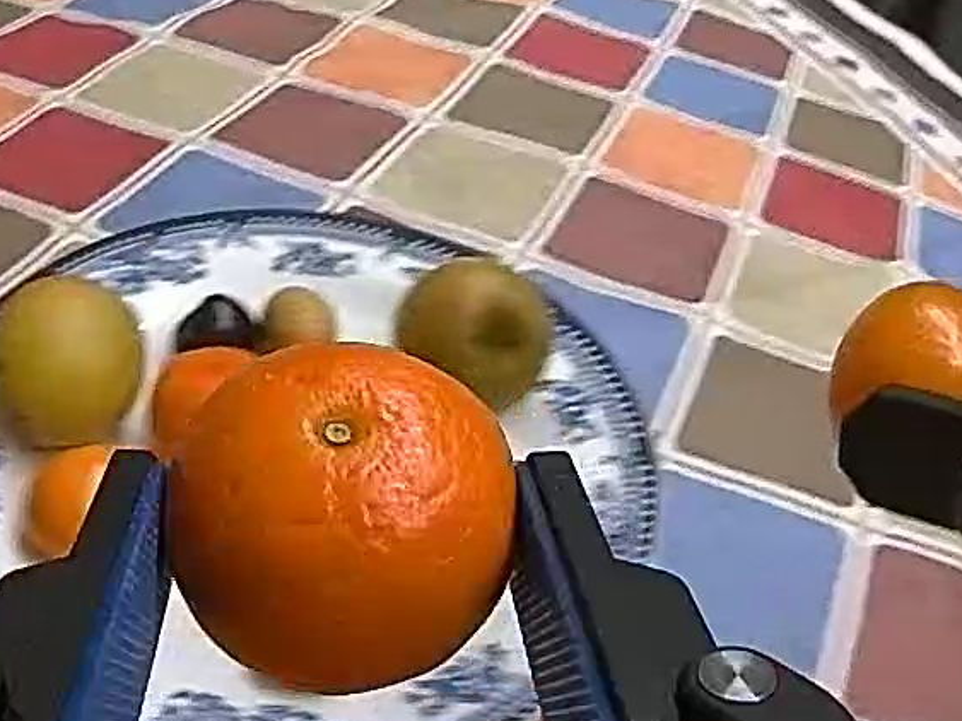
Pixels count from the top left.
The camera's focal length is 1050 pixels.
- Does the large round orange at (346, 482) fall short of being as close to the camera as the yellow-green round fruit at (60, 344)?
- No.
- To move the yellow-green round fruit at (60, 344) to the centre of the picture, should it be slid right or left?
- Right.
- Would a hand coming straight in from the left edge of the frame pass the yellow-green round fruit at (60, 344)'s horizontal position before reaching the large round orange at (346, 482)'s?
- Yes.
